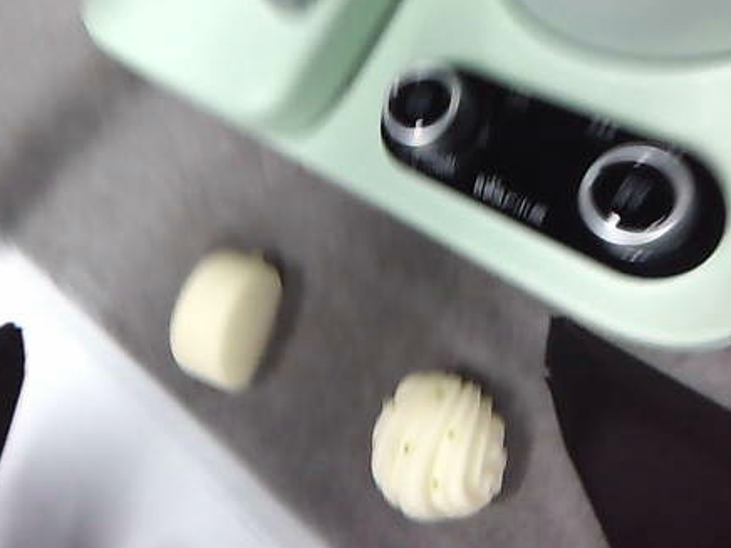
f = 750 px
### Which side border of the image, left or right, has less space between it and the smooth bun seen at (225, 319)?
left

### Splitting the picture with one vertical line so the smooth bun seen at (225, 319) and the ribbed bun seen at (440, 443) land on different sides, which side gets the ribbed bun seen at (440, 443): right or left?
right

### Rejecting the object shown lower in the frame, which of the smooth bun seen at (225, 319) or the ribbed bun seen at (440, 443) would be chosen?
the smooth bun

